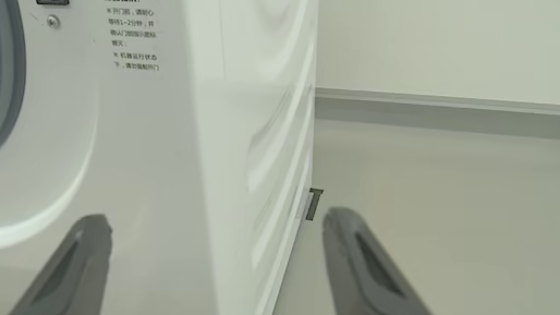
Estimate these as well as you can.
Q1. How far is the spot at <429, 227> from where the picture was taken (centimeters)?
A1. ~80.7 cm

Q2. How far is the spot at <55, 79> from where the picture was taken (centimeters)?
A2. ~35.3 cm

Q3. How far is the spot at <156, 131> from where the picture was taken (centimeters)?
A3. ~33.4 cm

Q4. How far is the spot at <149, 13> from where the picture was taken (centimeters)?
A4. ~28.8 cm

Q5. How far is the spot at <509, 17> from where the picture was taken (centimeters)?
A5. ~85.9 cm

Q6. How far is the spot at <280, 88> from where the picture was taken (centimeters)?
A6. ~52.8 cm

